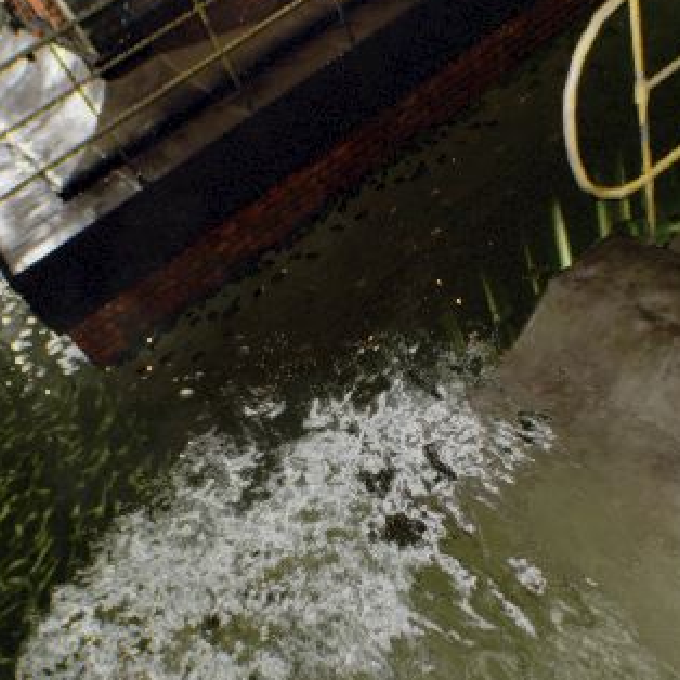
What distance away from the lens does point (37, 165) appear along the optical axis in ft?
27.2

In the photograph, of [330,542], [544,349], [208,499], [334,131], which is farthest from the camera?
[208,499]

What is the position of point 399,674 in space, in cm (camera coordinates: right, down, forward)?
(26, 145, 280)

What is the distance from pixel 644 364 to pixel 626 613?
1009 millimetres

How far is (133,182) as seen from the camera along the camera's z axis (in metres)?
7.10

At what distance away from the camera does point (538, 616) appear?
7.91 feet

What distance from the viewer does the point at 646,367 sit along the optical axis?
2.73m

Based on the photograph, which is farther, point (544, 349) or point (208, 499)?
point (208, 499)

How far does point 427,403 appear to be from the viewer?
964cm

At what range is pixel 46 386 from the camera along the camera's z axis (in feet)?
51.1

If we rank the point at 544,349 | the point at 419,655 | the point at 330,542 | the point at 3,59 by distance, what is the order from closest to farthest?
the point at 419,655 < the point at 544,349 < the point at 330,542 < the point at 3,59

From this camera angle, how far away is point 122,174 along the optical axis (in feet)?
24.2

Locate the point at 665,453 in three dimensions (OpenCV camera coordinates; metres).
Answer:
(1.25, 0.44, 2.53)

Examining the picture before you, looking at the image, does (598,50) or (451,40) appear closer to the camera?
(451,40)

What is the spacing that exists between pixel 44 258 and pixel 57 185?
122 centimetres

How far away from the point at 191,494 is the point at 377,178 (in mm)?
5436

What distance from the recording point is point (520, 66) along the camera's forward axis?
27.9 feet

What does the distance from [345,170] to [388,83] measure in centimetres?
96

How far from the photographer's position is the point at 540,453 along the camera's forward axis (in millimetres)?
2886

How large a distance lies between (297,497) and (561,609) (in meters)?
6.96

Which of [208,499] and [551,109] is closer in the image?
[551,109]

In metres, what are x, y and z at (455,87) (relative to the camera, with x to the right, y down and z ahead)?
(1.33, -2.72, 8.20)

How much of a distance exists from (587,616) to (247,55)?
23.7ft
